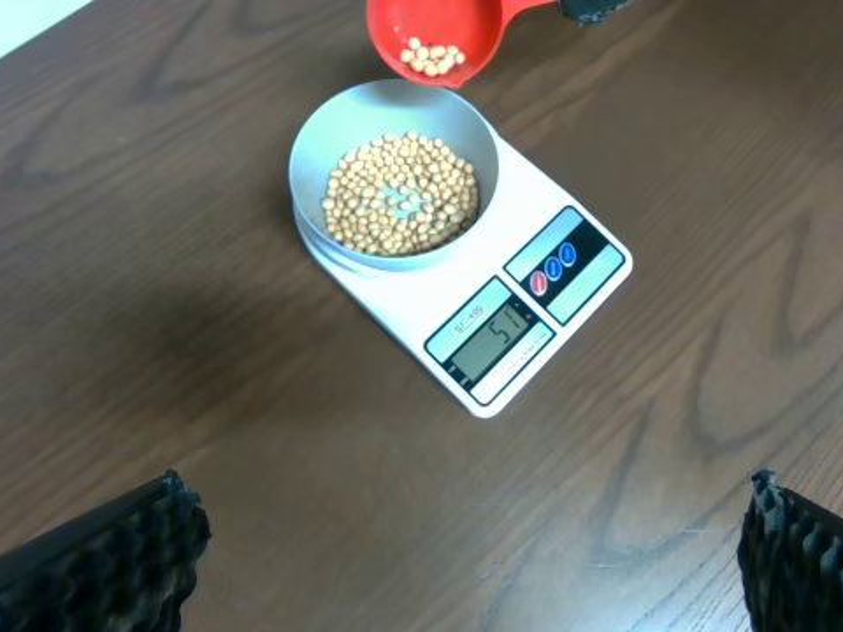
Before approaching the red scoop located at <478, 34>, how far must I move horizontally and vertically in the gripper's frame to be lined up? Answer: 0.1cm to the right, 7.4cm up
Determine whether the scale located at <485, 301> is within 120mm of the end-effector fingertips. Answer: no
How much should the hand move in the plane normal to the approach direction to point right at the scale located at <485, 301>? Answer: 0.5cm to the right, 8.0cm down
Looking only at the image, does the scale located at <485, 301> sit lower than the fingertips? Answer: no
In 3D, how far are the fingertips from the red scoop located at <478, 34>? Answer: 24.6cm
